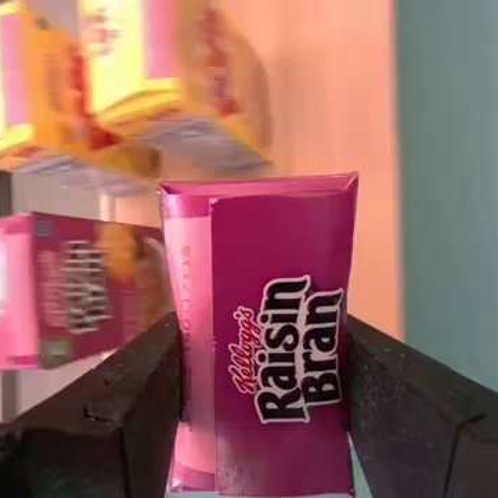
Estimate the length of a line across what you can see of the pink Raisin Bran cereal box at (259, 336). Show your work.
True size ≈ 3.4 cm
Opposite edges: (182, 339), (344, 334)
Size in pixels = sqrt((344 - 182)^2 + (339 - 334)^2) = 162 px
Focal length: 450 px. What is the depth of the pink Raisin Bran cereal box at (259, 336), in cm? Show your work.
Distance from the camera = focal length * true size / size in pixels = 450 * 3.4 / 162 = 9.4 cm
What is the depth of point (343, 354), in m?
0.09
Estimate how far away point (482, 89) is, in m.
0.28
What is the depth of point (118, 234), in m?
0.26
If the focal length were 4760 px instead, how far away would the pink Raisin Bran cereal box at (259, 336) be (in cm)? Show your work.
Distance from the camera = focal length * true size / size in pixels = 4760 * 3.4 / 162 = 99.9 cm
